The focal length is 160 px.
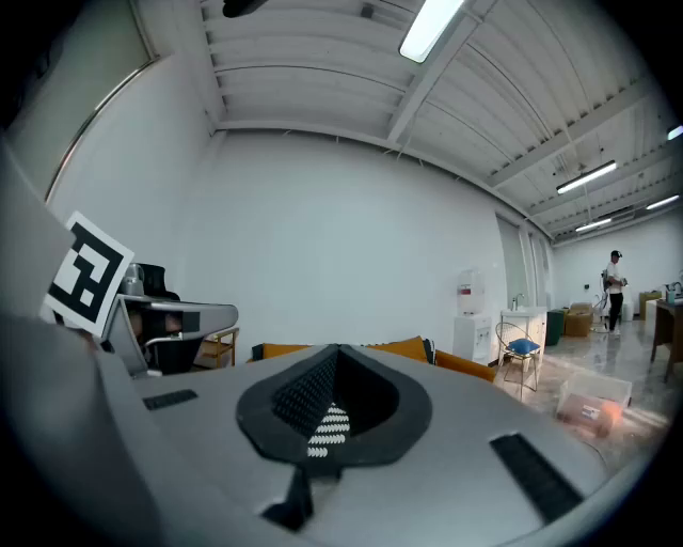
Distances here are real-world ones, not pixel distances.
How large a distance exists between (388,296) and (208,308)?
4.460 ft

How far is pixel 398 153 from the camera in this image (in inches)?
64.74

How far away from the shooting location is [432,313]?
1.454 meters

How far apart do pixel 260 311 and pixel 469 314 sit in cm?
194.2

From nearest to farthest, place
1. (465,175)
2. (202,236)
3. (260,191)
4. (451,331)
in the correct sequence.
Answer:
(202,236)
(260,191)
(451,331)
(465,175)

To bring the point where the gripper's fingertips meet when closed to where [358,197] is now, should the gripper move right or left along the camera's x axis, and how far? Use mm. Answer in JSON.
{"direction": "right", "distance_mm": 157}

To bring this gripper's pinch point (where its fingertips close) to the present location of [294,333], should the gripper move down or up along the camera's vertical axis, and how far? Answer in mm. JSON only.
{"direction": "down", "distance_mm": 421}

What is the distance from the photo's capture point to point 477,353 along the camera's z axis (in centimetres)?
120.7

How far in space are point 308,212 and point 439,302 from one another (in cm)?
153.0

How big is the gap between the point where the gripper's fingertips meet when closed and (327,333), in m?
1.167

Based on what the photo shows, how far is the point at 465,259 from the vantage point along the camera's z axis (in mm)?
1691

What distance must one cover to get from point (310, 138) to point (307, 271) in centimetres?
144.3

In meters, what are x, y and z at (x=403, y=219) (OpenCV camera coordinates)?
(0.624, -0.510, 1.535)

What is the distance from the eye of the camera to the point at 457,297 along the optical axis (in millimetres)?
1572

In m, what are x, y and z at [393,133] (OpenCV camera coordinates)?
(0.521, -1.398, 1.316)

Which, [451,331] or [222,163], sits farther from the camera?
[451,331]

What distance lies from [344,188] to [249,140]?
1144 mm

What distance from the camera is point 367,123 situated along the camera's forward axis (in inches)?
54.51

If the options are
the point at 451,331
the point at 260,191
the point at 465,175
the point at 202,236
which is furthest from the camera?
the point at 465,175

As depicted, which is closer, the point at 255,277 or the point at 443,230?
the point at 255,277

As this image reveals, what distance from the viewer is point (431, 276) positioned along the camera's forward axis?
1.516m

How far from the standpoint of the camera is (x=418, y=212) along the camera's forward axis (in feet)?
5.258

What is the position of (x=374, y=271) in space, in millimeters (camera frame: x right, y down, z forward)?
(272, 17, 1363)

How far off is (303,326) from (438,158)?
2.352 metres

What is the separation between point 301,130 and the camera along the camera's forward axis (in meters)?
1.427

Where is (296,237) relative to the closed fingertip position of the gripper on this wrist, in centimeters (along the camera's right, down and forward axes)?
(-35.9, -30.9, 113.7)

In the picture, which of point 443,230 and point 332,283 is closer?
point 332,283
